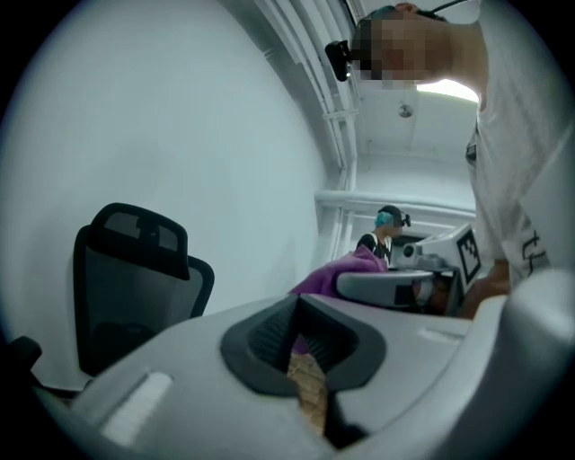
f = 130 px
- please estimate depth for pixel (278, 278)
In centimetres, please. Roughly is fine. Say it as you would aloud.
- one hundred fifty-eight centimetres
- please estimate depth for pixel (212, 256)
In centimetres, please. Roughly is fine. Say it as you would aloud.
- eighty-four centimetres
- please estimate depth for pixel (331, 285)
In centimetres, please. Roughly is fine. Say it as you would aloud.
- thirteen centimetres
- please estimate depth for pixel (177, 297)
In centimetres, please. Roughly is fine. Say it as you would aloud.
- thirty-four centimetres
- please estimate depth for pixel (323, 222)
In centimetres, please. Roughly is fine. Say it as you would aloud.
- two hundred fifty-four centimetres
